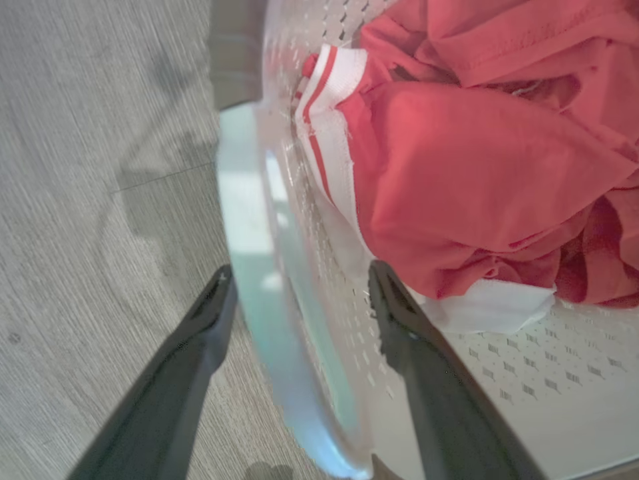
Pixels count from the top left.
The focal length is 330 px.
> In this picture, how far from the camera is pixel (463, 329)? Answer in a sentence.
The camera sees pixel (463, 329) at a depth of 7.7 in.
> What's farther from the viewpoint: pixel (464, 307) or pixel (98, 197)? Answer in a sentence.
Between pixel (464, 307) and pixel (98, 197), the object deeper in the scene is pixel (98, 197).
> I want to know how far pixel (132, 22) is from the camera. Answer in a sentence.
The z-distance from the camera to pixel (132, 22) is 7.5 in.
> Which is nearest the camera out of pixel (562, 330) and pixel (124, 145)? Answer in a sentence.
Of pixel (124, 145) and pixel (562, 330), the one nearer the lens is pixel (562, 330).
